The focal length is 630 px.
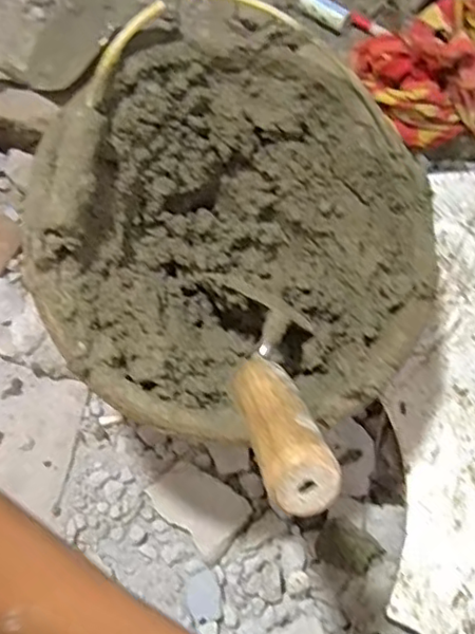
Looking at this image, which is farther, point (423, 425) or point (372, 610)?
point (423, 425)

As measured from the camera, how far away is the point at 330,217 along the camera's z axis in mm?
461

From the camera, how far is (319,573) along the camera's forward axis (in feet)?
1.717

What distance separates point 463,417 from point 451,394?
23 mm

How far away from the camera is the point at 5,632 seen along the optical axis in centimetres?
28.1

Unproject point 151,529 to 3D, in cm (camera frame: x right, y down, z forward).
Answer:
(-7.6, 18.7, 54.9)

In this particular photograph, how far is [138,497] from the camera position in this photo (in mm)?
559

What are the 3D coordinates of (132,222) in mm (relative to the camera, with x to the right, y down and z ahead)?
(-78, -69, 477)

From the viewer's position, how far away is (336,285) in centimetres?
46.9

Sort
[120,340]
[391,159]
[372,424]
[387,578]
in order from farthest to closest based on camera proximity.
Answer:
1. [372,424]
2. [387,578]
3. [391,159]
4. [120,340]

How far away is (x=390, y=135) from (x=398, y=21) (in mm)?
328

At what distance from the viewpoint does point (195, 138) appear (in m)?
0.478

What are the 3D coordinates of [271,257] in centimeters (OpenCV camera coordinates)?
(2.8, -4.8, 51.7)

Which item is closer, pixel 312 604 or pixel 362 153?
pixel 362 153

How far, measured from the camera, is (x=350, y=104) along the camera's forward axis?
46.3 centimetres

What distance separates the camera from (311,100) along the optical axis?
479 millimetres

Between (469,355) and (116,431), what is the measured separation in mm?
329

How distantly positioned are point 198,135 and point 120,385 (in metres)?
0.203

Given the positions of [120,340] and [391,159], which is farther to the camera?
[391,159]

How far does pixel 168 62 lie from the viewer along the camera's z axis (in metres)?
0.459

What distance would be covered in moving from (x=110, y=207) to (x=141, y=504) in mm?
266

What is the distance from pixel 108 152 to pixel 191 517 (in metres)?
0.309

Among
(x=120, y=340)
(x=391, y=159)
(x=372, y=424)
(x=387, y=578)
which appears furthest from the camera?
(x=372, y=424)
